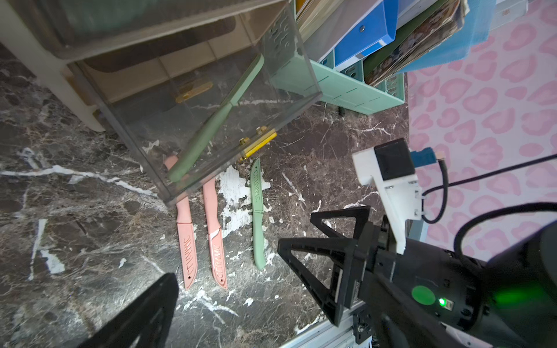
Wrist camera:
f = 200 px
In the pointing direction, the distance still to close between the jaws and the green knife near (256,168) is 23.4 centimetres.
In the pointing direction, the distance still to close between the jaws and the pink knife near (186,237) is 13.7 centimetres.
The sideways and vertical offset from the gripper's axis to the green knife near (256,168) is 2.6 centimetres to the left and 5.3 centimetres down.
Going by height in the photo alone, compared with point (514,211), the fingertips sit lower.
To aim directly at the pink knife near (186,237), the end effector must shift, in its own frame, down.
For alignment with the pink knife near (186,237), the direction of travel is left.
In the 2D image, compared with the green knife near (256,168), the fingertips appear lower.
